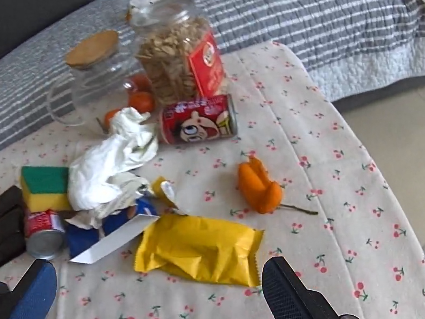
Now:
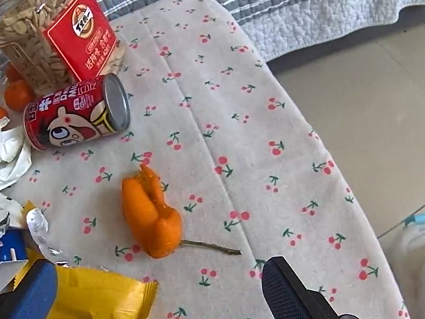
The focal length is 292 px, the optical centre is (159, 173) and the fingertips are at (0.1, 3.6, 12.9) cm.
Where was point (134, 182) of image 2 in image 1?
[247, 166]
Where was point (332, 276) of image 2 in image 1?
[375, 233]
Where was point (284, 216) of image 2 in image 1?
[344, 194]
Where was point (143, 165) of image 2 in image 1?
[251, 157]
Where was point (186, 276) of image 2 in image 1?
[282, 228]
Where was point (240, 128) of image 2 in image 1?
[314, 140]
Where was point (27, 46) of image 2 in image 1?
[170, 65]
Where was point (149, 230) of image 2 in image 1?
[261, 194]
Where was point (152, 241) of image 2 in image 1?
[263, 201]
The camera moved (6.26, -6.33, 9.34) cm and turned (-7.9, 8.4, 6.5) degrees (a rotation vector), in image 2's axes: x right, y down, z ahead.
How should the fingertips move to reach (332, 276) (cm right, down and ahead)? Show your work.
In image 1: (375, 233)
Lens distortion: too large to triangulate
Estimated depth ≈ 15.2 cm
Right of the camera ≈ 10.9 cm
Down from the camera ≈ 6.5 cm
Offset = (right, down, depth) - fingertips = (10.9, 6.5, 15.2) - (0.1, 3.6, 12.9) = (10.8, 2.9, 2.3) cm
Would the fingertips close on that exact spot? no
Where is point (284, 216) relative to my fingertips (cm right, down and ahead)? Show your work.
In image 1: (344, 194)
Lens distortion: large, but it has little effect on this depth
With the camera's turn undone = (344, 194) rotated by (7.9, -8.4, -6.5) degrees = (288, 136)
Parallax in y = 136 - 216 = -80 px
Pixels from centre = 136 - 173 = -37 px
Depth = (focal length · move down - pixels from centre · move ahead) / parallax = (292 · (-6.33) - (-37) · 9.34) / (-80) = (-1848.36 - (-345.58)) / (-80) = -1502.78 / (-80) = 18.8 cm
Right of the camera ≈ 8.7 cm
Down from the camera ≈ 3.0 cm
Offset = (right, down, depth) - fingertips = (8.7, 3.0, 18.8) - (0.1, 3.6, 12.9) = (8.6, -0.6, 5.9) cm
Would the fingertips close on that exact spot? no
